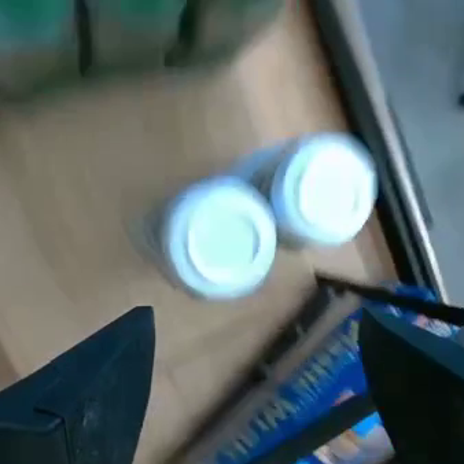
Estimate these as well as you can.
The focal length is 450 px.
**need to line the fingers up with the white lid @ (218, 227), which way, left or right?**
Left for the white lid @ (218, 227).

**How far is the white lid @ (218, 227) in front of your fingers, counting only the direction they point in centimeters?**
7.0 centimetres ahead.

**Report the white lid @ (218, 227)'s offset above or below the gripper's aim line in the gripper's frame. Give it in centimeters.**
Target offset 0.2 centimetres up.

